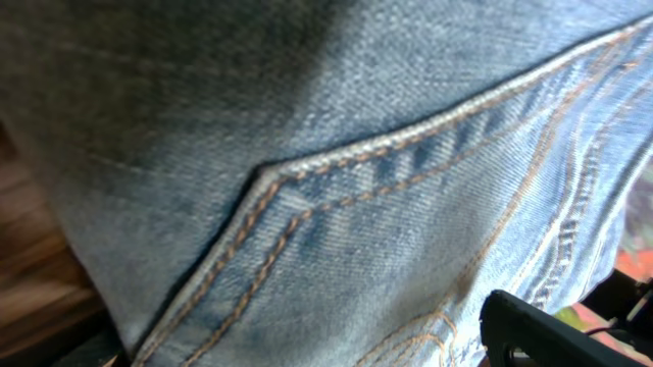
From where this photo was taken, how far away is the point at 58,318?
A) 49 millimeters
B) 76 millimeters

B

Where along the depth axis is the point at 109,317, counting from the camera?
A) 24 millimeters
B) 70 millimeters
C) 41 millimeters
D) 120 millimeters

B

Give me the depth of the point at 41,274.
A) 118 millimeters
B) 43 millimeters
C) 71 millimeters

C

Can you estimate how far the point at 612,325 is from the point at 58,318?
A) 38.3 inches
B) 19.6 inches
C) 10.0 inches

B

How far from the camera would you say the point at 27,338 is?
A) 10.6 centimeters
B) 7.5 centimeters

B

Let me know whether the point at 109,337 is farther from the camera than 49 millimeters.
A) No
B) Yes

B

